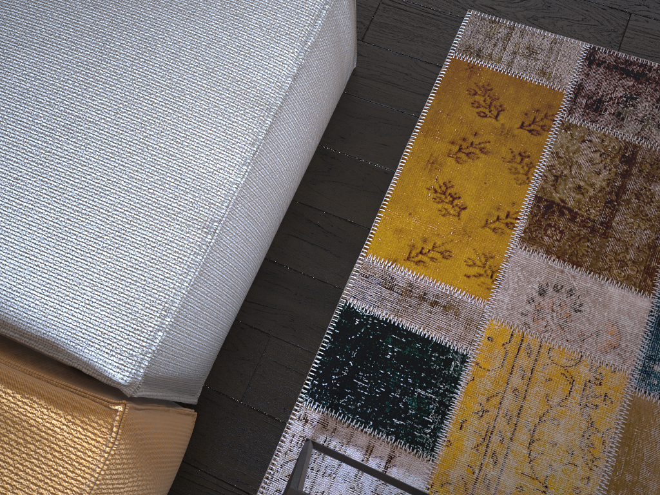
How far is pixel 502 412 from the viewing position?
1.13 metres

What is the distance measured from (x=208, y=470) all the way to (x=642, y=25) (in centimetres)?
142

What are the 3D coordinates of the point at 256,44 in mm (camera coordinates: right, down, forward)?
(-129, -364, 1008)

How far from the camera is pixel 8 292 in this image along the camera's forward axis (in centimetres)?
90

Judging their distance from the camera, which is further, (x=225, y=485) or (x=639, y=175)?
(x=639, y=175)

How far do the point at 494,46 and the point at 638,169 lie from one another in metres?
0.44

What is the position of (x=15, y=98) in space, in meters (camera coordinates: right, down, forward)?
(-0.53, -0.26, 0.96)

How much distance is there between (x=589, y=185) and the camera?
4.12 feet

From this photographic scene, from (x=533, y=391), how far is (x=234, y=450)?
0.61m

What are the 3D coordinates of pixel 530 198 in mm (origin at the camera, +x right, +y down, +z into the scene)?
(439, -116, 1254)

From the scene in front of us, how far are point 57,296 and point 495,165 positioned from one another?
3.04 feet

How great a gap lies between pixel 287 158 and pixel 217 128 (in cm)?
16

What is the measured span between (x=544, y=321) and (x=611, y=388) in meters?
0.18

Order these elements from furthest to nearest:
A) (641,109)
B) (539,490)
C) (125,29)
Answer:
(641,109), (539,490), (125,29)

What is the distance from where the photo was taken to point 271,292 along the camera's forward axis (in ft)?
4.08

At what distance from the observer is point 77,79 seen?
969 mm

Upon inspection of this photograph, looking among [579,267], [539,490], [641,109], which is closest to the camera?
[539,490]

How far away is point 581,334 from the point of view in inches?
45.7

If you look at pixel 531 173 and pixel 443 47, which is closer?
pixel 531 173

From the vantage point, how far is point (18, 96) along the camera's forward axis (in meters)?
0.96

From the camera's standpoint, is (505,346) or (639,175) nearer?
(505,346)

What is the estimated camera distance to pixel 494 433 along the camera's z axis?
43.9 inches

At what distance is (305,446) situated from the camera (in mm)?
1060
